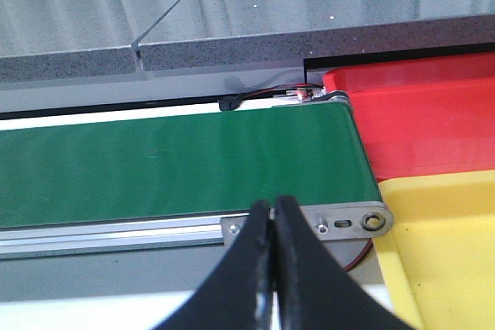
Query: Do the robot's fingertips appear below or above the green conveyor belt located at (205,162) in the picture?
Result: below
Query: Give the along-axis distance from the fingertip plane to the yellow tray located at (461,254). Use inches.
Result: 6.5
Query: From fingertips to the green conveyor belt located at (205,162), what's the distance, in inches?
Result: 9.2
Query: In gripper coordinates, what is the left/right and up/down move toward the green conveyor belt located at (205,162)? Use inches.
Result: left by 2.3, down by 3.4
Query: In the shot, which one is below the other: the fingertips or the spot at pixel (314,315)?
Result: the spot at pixel (314,315)
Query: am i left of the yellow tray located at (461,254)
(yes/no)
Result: yes
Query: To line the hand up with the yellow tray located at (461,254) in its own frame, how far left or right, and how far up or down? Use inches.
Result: right by 5.5, down by 5.5
